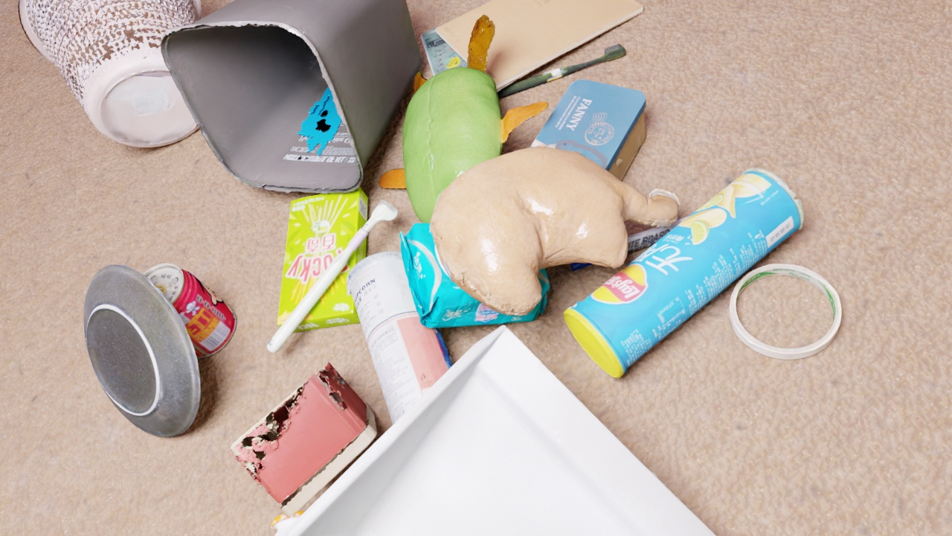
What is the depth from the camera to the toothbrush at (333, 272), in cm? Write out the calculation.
Edges: (392, 205), (267, 346)
Real span across the line of sight ≈ 19.0 cm
Span in pixels = sqrt((392 - 267)^2 + (346 - 205)^2) = 188 px
Focal length ≈ 680 px
Depth = focal length * real span / span in pixels = 680 * 19.0 / 188 = 68.7 cm
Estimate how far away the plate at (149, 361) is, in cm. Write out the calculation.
Edges: (103, 267), (180, 435)
Real span across the line of sight ≈ 17.7 cm
Span in pixels = sqrt((180 - 103)^2 + (435 - 267)^2) = 185 px
Depth = focal length * real span / span in pixels = 680 * 17.7 / 185 = 65.1 cm
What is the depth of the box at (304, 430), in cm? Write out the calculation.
Edges: (258, 483), (358, 394)
Real span across the line of sight ≈ 10.7 cm
Span in pixels = sqrt((358 - 258)^2 + (483 - 394)^2) = 134 px
Depth = focal length * real span / span in pixels = 680 * 10.7 / 134 = 54.3 cm
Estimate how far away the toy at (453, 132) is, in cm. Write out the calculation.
Edges: (486, 16), (423, 222)
Real span across the line of sight ≈ 22.9 cm
Span in pixels = sqrt((486 - 423)^2 + (222 - 16)^2) = 215 px
Depth = focal length * real span / span in pixels = 680 * 22.9 / 215 = 72.4 cm
